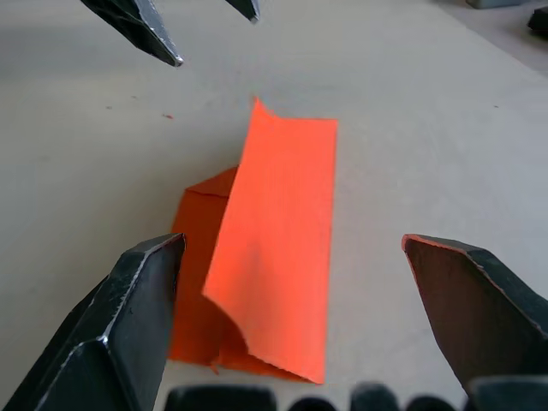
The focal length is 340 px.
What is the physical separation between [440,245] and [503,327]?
0.025m

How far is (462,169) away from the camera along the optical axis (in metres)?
0.172

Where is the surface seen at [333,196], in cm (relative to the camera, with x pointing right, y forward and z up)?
(2.9, 16.3, 0.3)

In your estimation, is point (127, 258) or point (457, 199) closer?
point (127, 258)

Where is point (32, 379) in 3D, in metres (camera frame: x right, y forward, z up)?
(-0.038, 0.052, -0.028)

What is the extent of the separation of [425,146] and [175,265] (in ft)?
0.491

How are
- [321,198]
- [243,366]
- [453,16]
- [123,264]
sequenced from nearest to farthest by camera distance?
[123,264] → [243,366] → [321,198] → [453,16]

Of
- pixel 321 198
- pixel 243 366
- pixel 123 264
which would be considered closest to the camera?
pixel 123 264

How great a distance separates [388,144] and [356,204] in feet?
0.153

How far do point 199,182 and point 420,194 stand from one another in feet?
0.353

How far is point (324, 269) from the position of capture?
0.456 feet

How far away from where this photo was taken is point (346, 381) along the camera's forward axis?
0.366 ft

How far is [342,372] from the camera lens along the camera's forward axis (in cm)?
11.3

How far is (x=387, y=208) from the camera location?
0.160 meters

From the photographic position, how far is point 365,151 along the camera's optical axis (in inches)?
7.19

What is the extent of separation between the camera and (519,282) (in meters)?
0.065

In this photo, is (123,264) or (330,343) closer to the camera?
(123,264)

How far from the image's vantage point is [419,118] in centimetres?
19.7

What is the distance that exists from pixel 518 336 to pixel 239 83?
19.9 cm

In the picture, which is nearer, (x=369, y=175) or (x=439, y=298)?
(x=439, y=298)

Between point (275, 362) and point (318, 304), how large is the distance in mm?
31

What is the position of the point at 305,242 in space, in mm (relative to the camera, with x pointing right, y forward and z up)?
(13, 140, -16)

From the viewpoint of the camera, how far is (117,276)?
6.8cm
